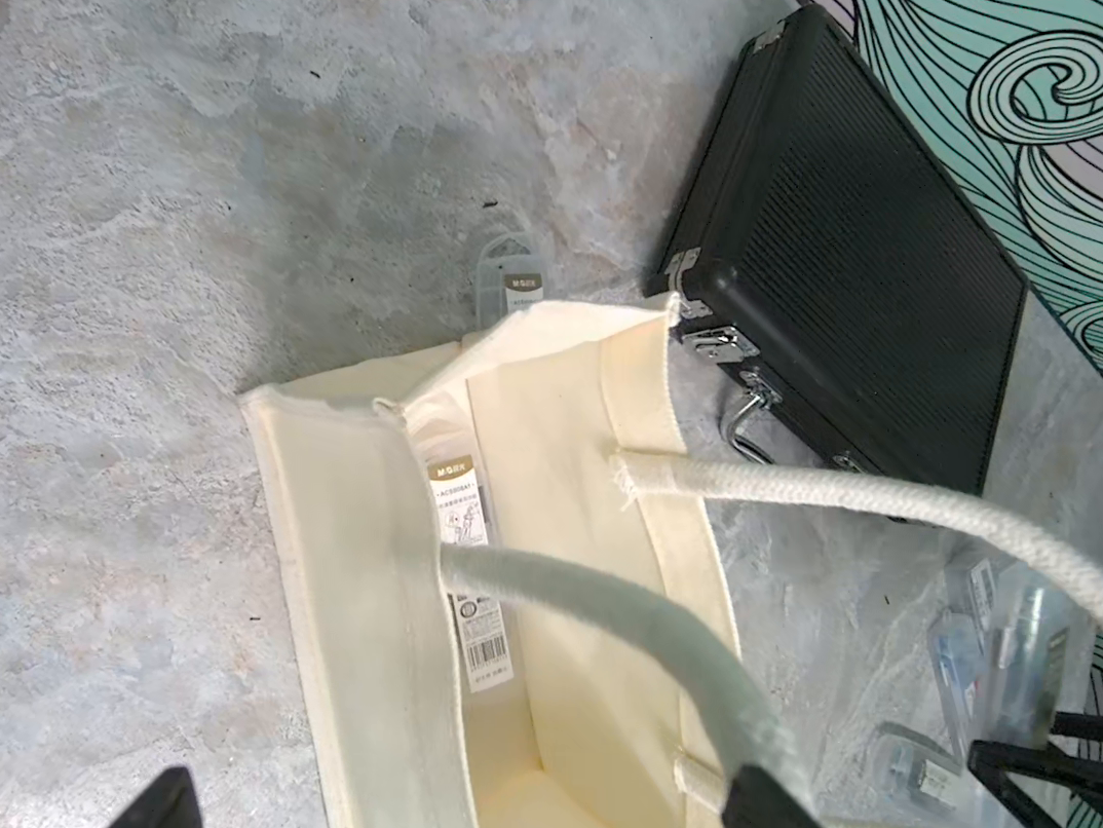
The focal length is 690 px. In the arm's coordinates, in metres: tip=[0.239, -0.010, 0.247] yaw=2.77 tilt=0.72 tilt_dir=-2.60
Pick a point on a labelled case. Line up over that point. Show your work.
Labelled case: at (847, 279)
Where the gripper would land: (206, 559)
Offset right in the picture ≈ 0.381 m
Offset up in the picture ≈ 0.148 m
Picture right, in the arm's axes = (cos(yaw), sin(yaw)) = (cos(2.77), sin(2.77)) = (-0.932, 0.363)
Picture up, in the arm's axes = (-sin(yaw), cos(yaw)) = (-0.363, -0.932)
Move = offset right × picture right + offset up × picture up = 0.381 × (-0.932, 0.363) + 0.148 × (-0.363, -0.932) = (-0.409, 0.000) m
Goal = tip + move = (0.239, -0.010) + (-0.409, 0.000) = (-0.170, -0.010) m
Length of the move = √((-0.409)² + 0.000²) = 0.409 m
Lined up to begin with (within 0.02 m)? 0.409 ≥ 0.02, so no
